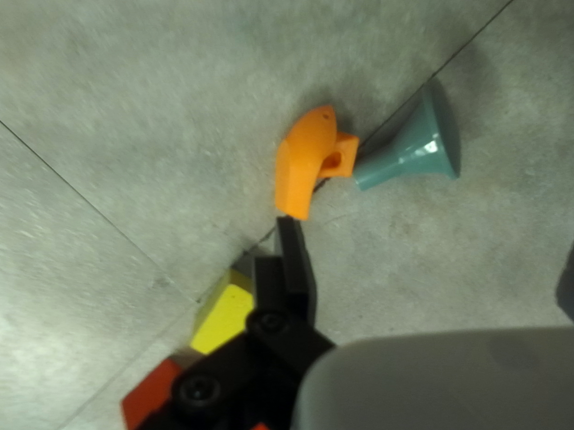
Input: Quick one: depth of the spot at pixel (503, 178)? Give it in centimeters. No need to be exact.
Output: 32 cm
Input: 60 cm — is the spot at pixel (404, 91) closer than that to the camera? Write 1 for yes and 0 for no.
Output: 1
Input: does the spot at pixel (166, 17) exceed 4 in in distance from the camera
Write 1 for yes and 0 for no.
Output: 1
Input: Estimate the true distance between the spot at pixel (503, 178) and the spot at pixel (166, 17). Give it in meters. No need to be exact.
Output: 0.22 m
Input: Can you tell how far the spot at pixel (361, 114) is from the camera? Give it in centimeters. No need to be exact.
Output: 28 cm
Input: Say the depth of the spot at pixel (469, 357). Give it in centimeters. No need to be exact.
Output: 8 cm
